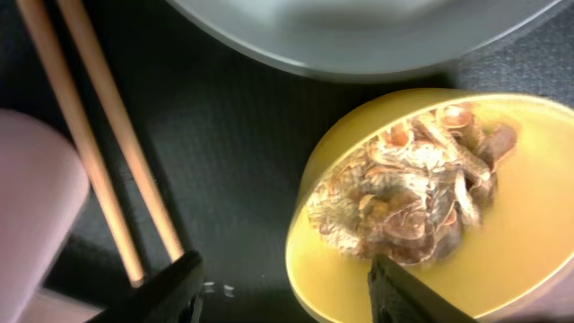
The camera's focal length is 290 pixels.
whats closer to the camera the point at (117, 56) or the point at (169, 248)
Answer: the point at (117, 56)
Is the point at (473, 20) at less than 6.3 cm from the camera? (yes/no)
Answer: no
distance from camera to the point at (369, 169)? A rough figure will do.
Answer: 13 cm
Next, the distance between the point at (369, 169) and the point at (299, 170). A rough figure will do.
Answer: 4 cm
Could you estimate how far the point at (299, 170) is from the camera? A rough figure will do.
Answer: 15 cm
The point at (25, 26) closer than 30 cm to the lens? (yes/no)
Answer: yes
